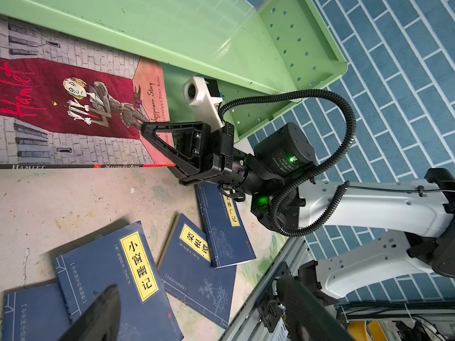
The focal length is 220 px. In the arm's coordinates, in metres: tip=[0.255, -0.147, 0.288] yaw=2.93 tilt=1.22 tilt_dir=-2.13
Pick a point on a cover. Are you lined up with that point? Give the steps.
Cover: pixel (36, 315)
Spot straight below the gripper: (40, 319)
Error right in the picture ≈ -0.005 m
Error up in the picture ≈ 0.004 m
Picture right, in the arm's axes = (cos(yaw), sin(yaw)) = (cos(2.93), sin(2.93)) = (-0.978, 0.210)
Picture up, in the arm's axes = (-sin(yaw), cos(yaw)) = (-0.210, -0.978)
Move = error right · picture right + error up · picture up = -0.005 · (-0.978, 0.210) + 0.004 · (-0.210, -0.978) = (0.004, -0.005) m
Target = tip + move = (0.255, -0.147) + (0.004, -0.005) = (0.259, -0.152) m
Length of the move = √(0.004² + (-0.005)²) = 0.006 m
Lined up (within 0.02 m)? 0.006 < 0.02, so yes
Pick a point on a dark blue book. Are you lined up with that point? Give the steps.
Dark blue book: pixel (115, 260)
Spot straight below the gripper: (40, 319)
Error right in the picture ≈ 0.071 m
Error up in the picture ≈ 0.070 m
Picture right, in the arm's axes = (cos(yaw), sin(yaw)) = (cos(2.93), sin(2.93)) = (-0.978, 0.210)
Picture up, in the arm's axes = (-sin(yaw), cos(yaw)) = (-0.210, -0.978)
Move = error right · picture right + error up · picture up = 0.071 · (-0.978, 0.210) + 0.070 · (-0.210, -0.978) = (-0.084, -0.054) m
Target = tip + move = (0.255, -0.147) + (-0.084, -0.054) = (0.171, -0.201) m
Length of the move = √((-0.084)² + (-0.054)²) = 0.100 m
Lined up (within 0.02 m)? 0.100 ≥ 0.02, so no
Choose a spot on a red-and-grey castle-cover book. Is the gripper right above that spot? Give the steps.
Red-and-grey castle-cover book: pixel (40, 98)
Spot straight below the gripper: (40, 319)
Error right in the picture ≈ -0.088 m
Error up in the picture ≈ 0.163 m
Picture right, in the arm's axes = (cos(yaw), sin(yaw)) = (cos(2.93), sin(2.93)) = (-0.978, 0.210)
Picture up, in the arm's axes = (-sin(yaw), cos(yaw)) = (-0.210, -0.978)
Move = error right · picture right + error up · picture up = -0.088 · (-0.978, 0.210) + 0.163 · (-0.210, -0.978) = (0.052, -0.178) m
Target = tip + move = (0.255, -0.147) + (0.052, -0.178) = (0.307, -0.325) m
Length of the move = √(0.052² + (-0.178)²) = 0.185 m
Lined up (within 0.02 m)? 0.185 ≥ 0.02, so no
